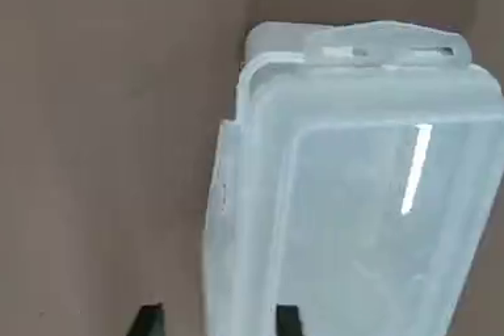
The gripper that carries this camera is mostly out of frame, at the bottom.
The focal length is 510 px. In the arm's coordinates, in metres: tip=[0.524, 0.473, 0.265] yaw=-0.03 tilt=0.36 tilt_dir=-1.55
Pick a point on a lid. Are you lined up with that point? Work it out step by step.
Lid: at (376, 139)
Going straight down, the gripper lands at: (231, 130)
Offset right in the image ≈ 0.106 m
Offset up in the image ≈ -0.050 m
Image right, in the arm's axes = (cos(yaw), sin(yaw)) = (cos(-0.03), sin(-0.03)) = (1.000, -0.030)
Image up, in the arm's axes = (-sin(yaw), cos(yaw)) = (0.030, 1.000)
Move = offset right × image right + offset up × image up = 0.106 × (1.000, -0.030) + (-0.050) × (0.030, 1.000) = (0.104, -0.053) m
Goal = tip + move = (0.524, 0.473) + (0.104, -0.053) = (0.628, 0.420) m
Length of the move = √(0.104² + (-0.053)²) = 0.117 m
Lined up (within 0.02 m)? 0.117 ≥ 0.02, so no
